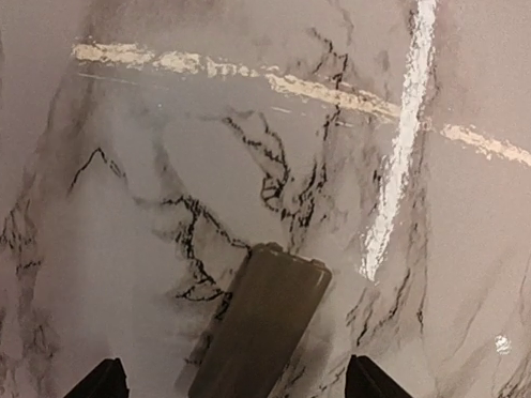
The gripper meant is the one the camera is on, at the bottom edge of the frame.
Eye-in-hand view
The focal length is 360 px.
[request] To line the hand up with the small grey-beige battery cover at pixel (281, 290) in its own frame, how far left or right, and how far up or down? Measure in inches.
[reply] right: 0.5 inches, up: 0.9 inches
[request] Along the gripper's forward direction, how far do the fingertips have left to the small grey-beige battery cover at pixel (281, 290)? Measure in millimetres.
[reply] 14 millimetres
